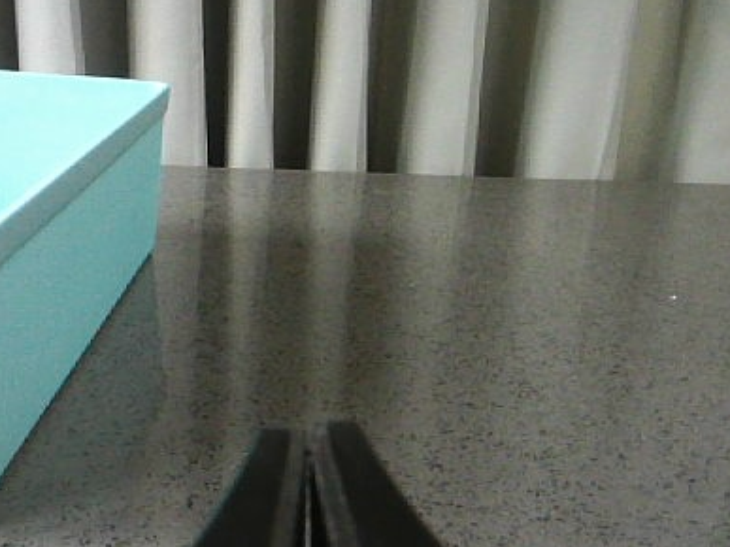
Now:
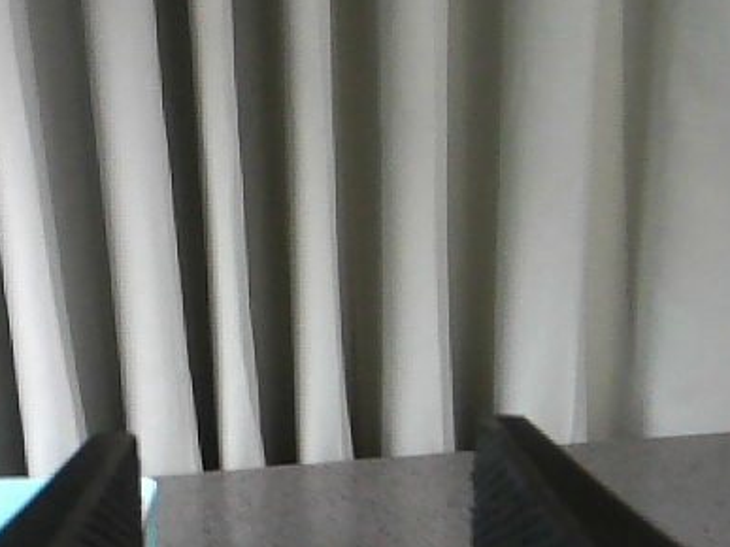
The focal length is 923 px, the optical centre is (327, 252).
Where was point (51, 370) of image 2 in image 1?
[57, 30]
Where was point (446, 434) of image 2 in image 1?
[466, 160]
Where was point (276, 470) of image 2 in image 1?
[285, 172]
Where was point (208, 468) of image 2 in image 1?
[213, 164]
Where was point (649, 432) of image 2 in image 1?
[680, 177]
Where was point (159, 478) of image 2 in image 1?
[163, 166]
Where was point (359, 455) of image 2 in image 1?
[372, 176]
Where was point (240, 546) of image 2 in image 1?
[242, 210]
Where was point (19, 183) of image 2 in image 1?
out of view
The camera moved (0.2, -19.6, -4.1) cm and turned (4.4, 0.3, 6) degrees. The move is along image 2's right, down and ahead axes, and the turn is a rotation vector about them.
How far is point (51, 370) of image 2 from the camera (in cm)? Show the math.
In image 1: (57, 30)
Lens distortion: small
Corrected for the turn = (57, 30) rotated by (-4.4, -0.3, -6) degrees = (38, 132)
Parallax in y = 132 - 370 = -238 px
Pixels from centre = 132 - 252 = -120 px
Depth = (focal length * move down - pixels from centre * move ahead) / parallax = (923 * (-19.6) - (-120) * (-4.1)) / (-238) = (-18090.8 - 492) / (-238) = -18582.8 / (-238) = 78.1 cm
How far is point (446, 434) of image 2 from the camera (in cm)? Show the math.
In image 1: (466, 160)
Lens distortion: small
Corrected for the turn = (466, 160) rotated by (-4.4, -0.3, -6) degrees = (454, 217)
Parallax in y = 217 - 434 = -217 px
Pixels from centre = 217 - 252 = -35 px
Depth = (focal length * move down - pixels from centre * move ahead) / parallax = (923 * (-19.6) - (-35) * (-4.1)) / (-217) = (-18090.8 - 143.5) / (-217) = -18234.3 / (-217) = 84.0 cm
